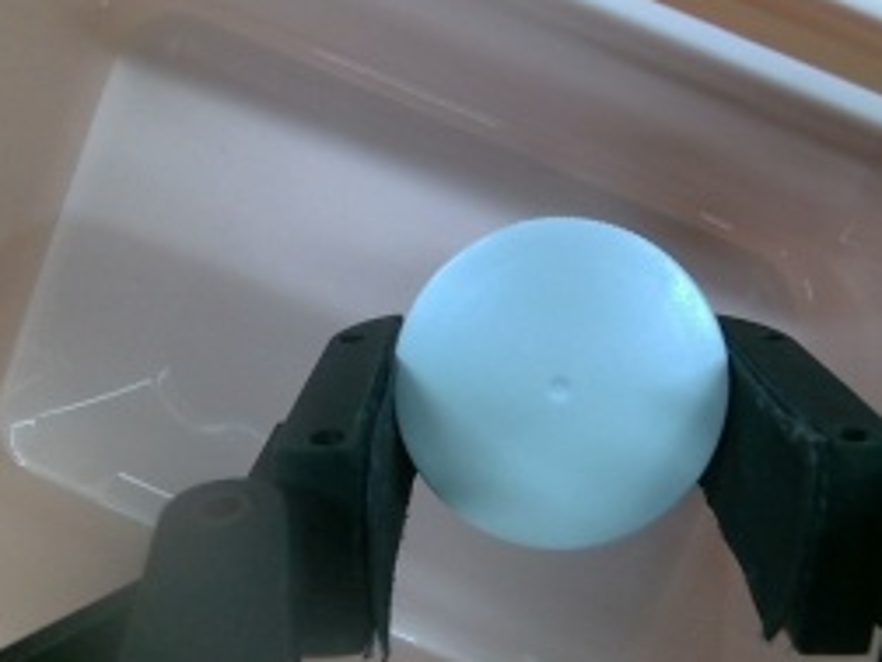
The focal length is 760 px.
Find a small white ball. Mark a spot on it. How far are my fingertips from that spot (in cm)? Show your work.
Where the fingertips would meet: at (545, 376), depth ≈ 11.2 cm
Small white ball: at (561, 401), depth ≈ 8.9 cm
Ahead = object depth - fingertip depth = 8.9 - 11.2 = -2.3 cm
Right of the fingertips ≈ 0.0 cm
Down from the fingertips ≈ 0.2 cm
Total distance = √(ahead² + right² + down²) = √((-2.3)² + 0.0² + 0.2²) = 2.3 cm
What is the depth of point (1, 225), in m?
0.204
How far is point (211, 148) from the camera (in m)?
0.216
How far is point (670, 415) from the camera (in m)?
0.089
